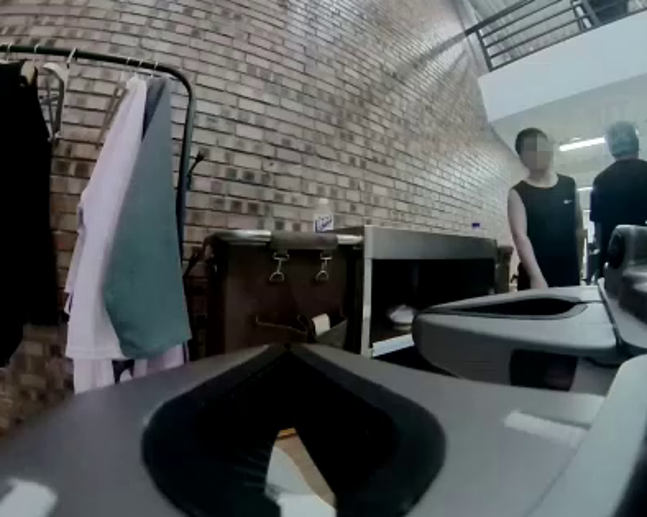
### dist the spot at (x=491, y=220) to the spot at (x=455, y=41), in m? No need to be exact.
2.14 metres or so.

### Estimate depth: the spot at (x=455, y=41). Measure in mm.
Approximately 2155 millimetres.

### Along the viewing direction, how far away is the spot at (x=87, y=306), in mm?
The depth is 271 millimetres.

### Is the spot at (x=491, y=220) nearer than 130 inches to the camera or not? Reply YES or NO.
YES.

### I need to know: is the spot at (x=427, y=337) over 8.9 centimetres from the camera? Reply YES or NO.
YES.

